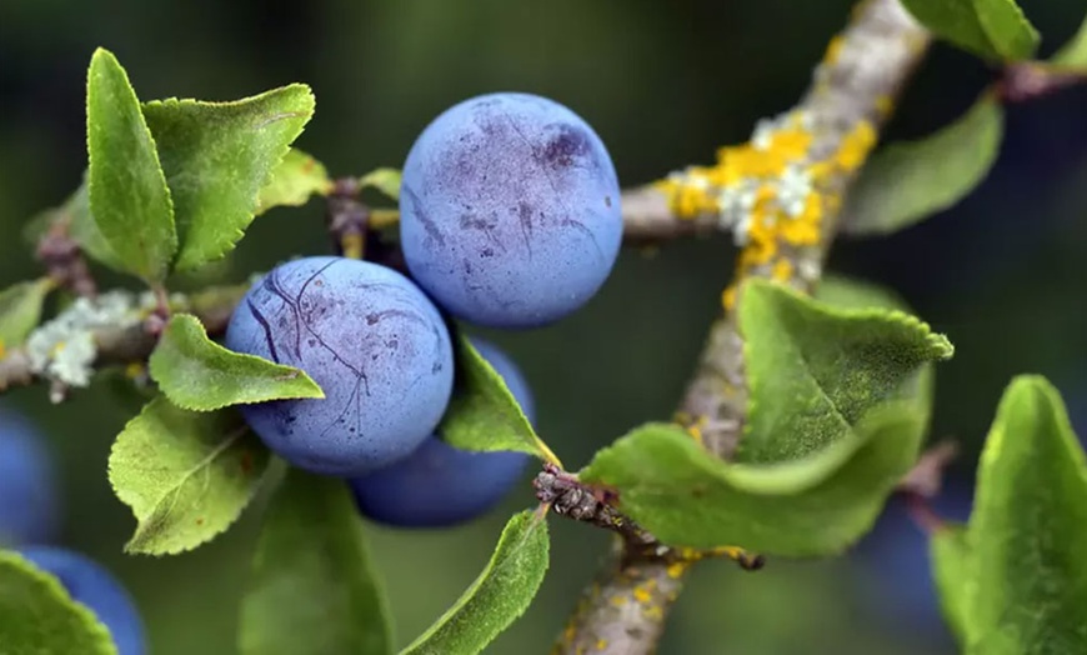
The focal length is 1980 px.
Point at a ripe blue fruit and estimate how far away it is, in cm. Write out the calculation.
Position in the image: (510, 210)
Opposite edges: (492, 95), (527, 325)
Size in pixels = √((527 - 492)² + (325 - 95)²) = 233 px
Real size ≈ 1.3 cm
Depth = focal length · real size / size in pixels = 1980 · 1.3 / 233 = 11.0 cm
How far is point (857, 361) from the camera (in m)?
0.10
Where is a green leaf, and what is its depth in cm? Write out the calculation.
Position in the image: (760, 491)
Opposite edges: (582, 479), (907, 469)
Size in pixels = √((907 - 582)² + (479 - 469)²) = 325 px
Real size ≈ 1.5 cm
Depth = focal length · real size / size in pixels = 1980 · 1.5 / 325 = 9.1 cm
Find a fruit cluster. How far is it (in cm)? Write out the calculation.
Position in the image: (394, 325)
Opposite edges: (319, 471), (570, 111)
Size in pixels = √((570 - 319)² + (471 - 111)²) = 439 px
Real size ≈ 2.5 cm
Depth = focal length · real size / size in pixels = 1980 · 2.5 / 439 = 11.3 cm
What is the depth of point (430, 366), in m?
0.11
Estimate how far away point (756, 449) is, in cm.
10.2
